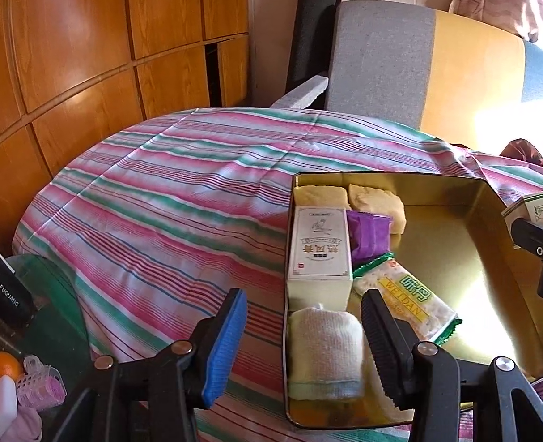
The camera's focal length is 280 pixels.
Q: Of the spot at column 464, row 422 and the spot at column 176, row 357, which one is farther from the camera?
A: The spot at column 464, row 422.
Q: Which is nearer in depth, the spot at column 270, row 95 or the cracker pack at column 407, row 303?
A: The cracker pack at column 407, row 303.
Q: Check: the spot at column 226, row 166 nearer than 20 centimetres to camera? Return a boolean.
A: False
Q: Give an estimate of the distance between the cracker pack at column 407, row 303 and the spot at column 200, row 117. In centimetres, please. A rough figure will do. Don't use digits.
A: Sixty-one centimetres.
Q: Are the camera and the gold tin at column 523, row 280 more than 52 centimetres apart? Return a boolean.
A: False
Q: Between the spot at column 270, row 95 and the gold tin at column 523, row 280, how far is it (centimetres)? A rough figure will do. Don't use digits.
A: One hundred forty-two centimetres.
Q: Estimate depth: the spot at column 199, row 421. In centimetres, please. A rough figure will do. Don't use digits.
A: Eighteen centimetres.
